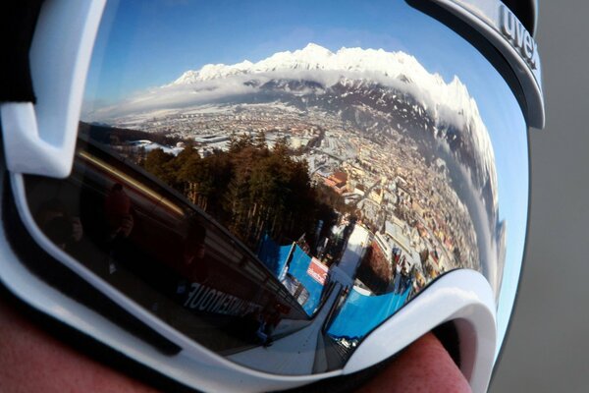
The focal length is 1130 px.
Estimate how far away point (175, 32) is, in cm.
25.2
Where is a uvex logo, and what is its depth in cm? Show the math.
Pixel: (519, 37)
Endpoints: (501, 5), (537, 68)
Apparent span = √((537 − 501)² + (68 − 5)²) = 73 px
True span ≈ 2.0 cm
Depth = focal length × true span ÷ apparent span = 1130 × 2.0 ÷ 73 = 31.0 cm
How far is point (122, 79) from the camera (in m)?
0.248
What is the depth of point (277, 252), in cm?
26.0
